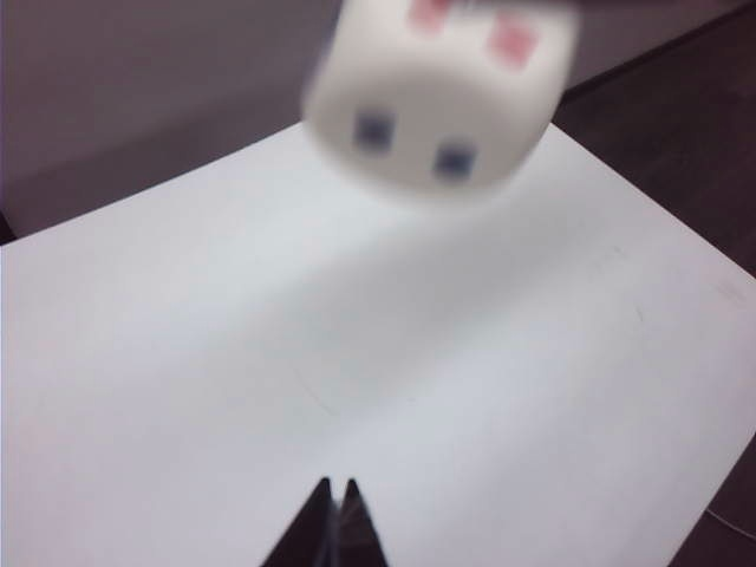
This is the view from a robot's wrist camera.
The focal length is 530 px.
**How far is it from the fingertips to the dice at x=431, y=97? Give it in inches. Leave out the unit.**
4.7

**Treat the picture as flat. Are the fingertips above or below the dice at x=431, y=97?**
below

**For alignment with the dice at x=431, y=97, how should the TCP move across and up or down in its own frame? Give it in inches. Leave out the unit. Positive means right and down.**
(0.8, -2.0)

